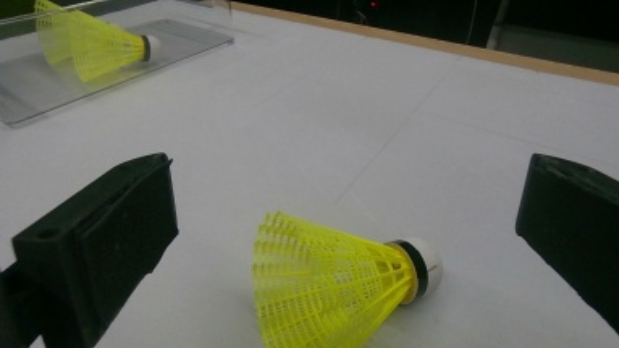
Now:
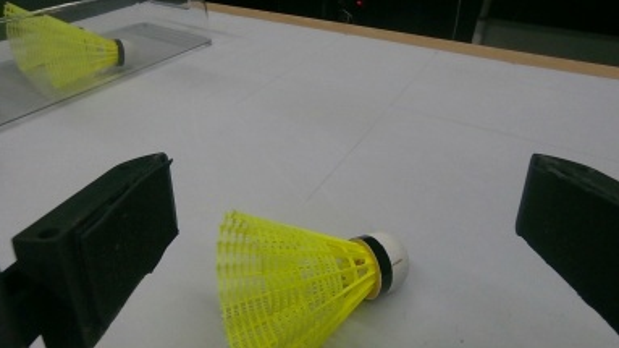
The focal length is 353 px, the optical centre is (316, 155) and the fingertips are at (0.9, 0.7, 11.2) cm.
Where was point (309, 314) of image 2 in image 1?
[345, 315]
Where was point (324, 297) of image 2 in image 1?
[360, 299]
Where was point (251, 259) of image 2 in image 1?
[288, 260]
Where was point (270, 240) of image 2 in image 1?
[309, 241]
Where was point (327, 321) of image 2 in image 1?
[363, 324]
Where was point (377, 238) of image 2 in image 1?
[412, 243]
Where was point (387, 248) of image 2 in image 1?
[422, 253]
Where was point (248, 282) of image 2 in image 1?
[283, 282]
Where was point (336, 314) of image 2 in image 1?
[376, 318]
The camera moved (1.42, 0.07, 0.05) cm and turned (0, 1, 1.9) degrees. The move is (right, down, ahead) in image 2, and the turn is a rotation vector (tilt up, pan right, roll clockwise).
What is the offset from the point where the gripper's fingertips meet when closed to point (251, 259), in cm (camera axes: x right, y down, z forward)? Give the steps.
In image 1: (288, 260)
Lens distortion: small
Without the rotation = (288, 260) rotated by (0, -1, -1.9) degrees = (285, 261)
Parallax in x = 285 - 251 = 34 px
Pixels from centre = 285 - 316 = -31 px
Depth = (focal length * move right - pixels from centre * move ahead) / parallax = (353 * 1.42 - (-31) * 0.05) / 34 = (501.26 - (-1.55)) / 34 = 502.81 / 34 = 14.8 cm
Right of the camera = (x - centre x) * depth / focal length = (251 - 316) * 14.8 / 353 = -2.7 cm
Down from the camera = (y - centre y) * depth / focal length = (259 - 155) * 14.8 / 353 = 4.4 cm
Offset = (right, down, depth) - fingertips = (-2.7, 4.4, 14.8) - (0.9, 0.7, 11.2) = (-3.6, 3.7, 3.6) cm
Between the fingers? no
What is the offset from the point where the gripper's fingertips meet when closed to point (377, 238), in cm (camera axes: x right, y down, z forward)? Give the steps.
In image 1: (412, 243)
Lens distortion: small
Without the rotation = (412, 243) rotated by (0, -1, -1.9) degrees = (408, 239)
Parallax in x = 408 - 377 = 31 px
Pixels from centre = 408 - 316 = 92 px
Depth = (focal length * move right - pixels from centre * move ahead) / parallax = (353 * 1.42 - 92 * 0.05) / 31 = (501.26 - 4.6) / 31 = 496.66 / 31 = 16.0 cm
Right of the camera = (x - centre x) * depth / focal length = (377 - 316) * 16.0 / 353 = 2.8 cm
Down from the camera = (y - centre y) * depth / focal length = (238 - 155) * 16.0 / 353 = 3.8 cm
Offset = (right, down, depth) - fingertips = (2.8, 3.8, 16.0) - (0.9, 0.7, 11.2) = (1.9, 3.1, 4.8) cm
Between the fingers? no
